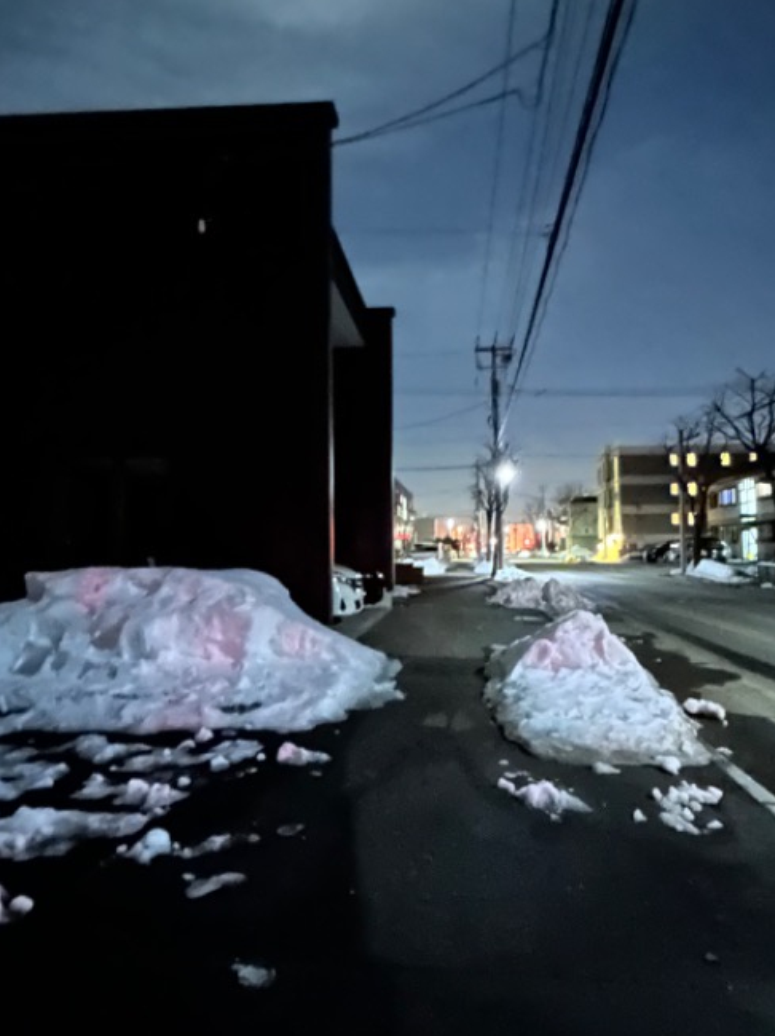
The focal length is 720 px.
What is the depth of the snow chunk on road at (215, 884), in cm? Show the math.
Edge pixels: (185, 894), (244, 875)
Physical span ≈ 32.1 cm
Span in pixels = √((244 - 185)² + (894 - 875)²) = 62 px
Depth = focal length × physical span / span in pixels = 720 × 32.1 / 62 = 372.8 cm
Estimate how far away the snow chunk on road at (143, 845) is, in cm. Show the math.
Edge pixels: (124, 859), (168, 831)
Physical span ≈ 29.7 cm
Span in pixels = √((168 - 124)² + (859 - 831)²) = 52 px
Depth = focal length × physical span / span in pixels = 720 × 29.7 / 52 = 411.2 cm
